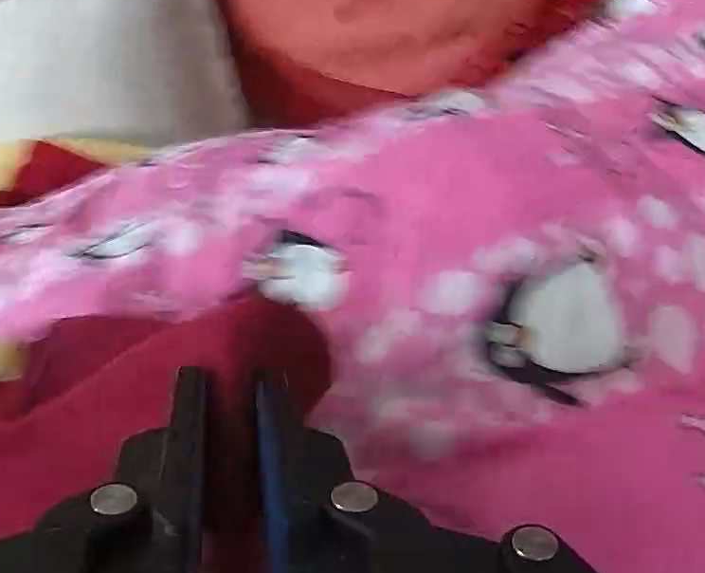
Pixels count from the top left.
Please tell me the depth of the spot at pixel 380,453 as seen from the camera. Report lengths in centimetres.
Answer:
18.0 centimetres
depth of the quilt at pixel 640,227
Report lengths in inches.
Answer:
7.6 inches
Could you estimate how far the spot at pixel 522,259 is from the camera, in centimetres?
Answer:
19.8 centimetres
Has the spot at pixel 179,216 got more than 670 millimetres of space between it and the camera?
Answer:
no
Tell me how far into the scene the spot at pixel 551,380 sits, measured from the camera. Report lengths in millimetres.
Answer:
180 millimetres
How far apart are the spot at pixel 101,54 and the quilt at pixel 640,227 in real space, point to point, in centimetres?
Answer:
52.7 centimetres
